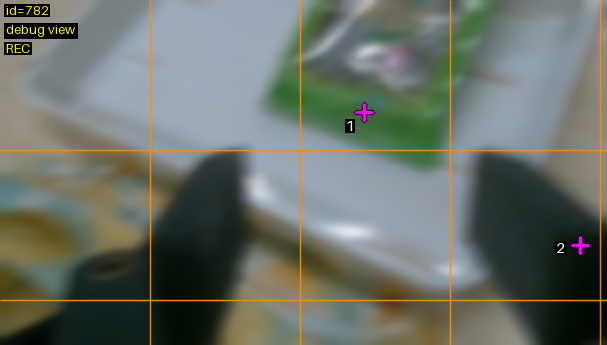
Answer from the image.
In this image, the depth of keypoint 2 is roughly 6.8 cm.
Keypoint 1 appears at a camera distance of 26.0 cm.
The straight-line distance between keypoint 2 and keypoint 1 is 19.7 cm.
